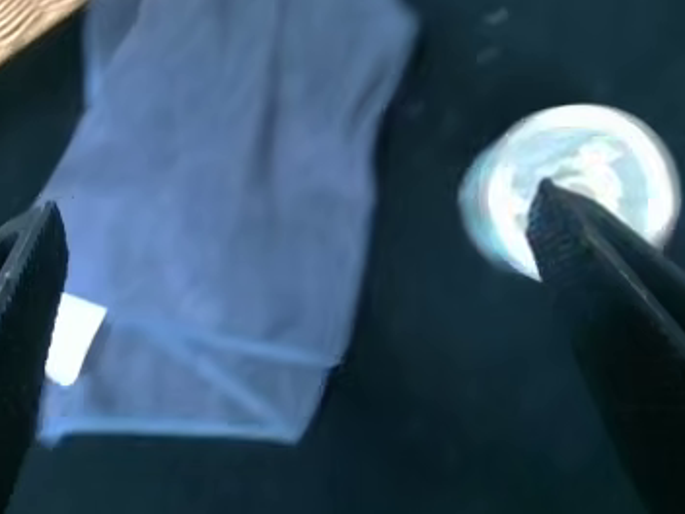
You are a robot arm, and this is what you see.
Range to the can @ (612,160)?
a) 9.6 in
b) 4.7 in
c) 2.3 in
a)
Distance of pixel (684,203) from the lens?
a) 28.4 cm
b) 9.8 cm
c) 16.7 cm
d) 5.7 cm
a)
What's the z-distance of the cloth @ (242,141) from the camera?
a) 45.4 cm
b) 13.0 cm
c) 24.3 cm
c)
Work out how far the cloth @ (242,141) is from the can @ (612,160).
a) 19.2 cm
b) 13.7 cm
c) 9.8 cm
b)
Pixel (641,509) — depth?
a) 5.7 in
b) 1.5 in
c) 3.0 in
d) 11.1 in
d)
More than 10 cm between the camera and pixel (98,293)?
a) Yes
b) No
a)
